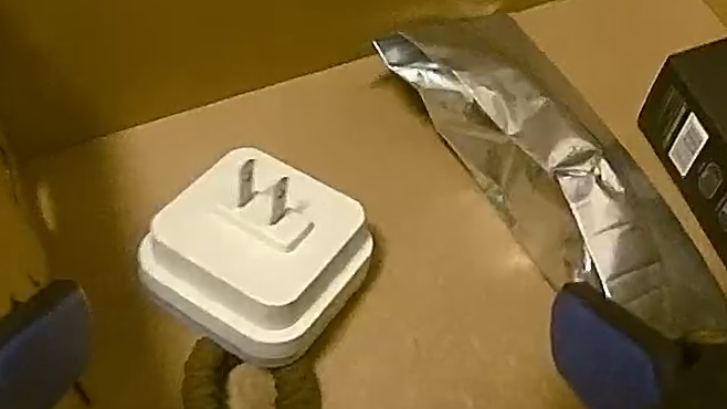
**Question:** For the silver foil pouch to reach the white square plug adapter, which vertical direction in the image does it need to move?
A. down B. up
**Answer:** A. down

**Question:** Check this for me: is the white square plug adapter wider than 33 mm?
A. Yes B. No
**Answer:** A. Yes

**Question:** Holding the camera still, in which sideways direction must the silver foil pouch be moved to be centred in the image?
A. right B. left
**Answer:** B. left

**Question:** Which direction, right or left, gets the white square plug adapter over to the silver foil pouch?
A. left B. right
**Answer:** B. right

